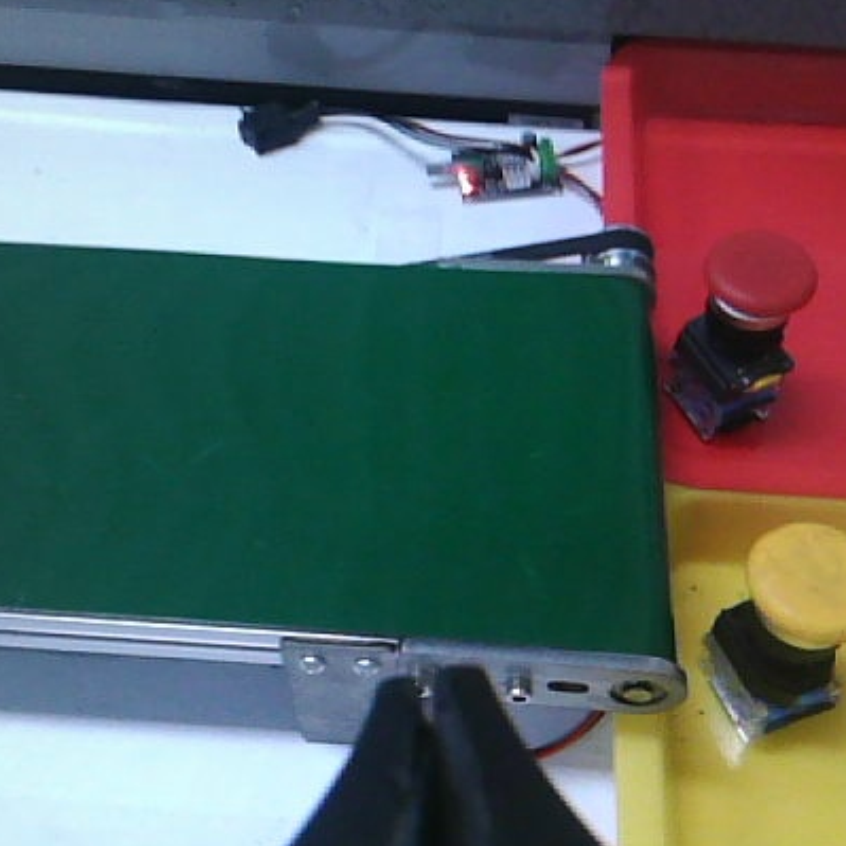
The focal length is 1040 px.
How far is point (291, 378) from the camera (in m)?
0.345
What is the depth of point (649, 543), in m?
0.311
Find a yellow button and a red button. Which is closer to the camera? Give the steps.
Yellow button: pixel (817, 588), depth: about 29.2 cm
Red button: pixel (760, 272), depth: about 36.1 cm
Comparison: 29.2 < 36.1
Closer: yellow button
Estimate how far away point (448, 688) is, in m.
0.113
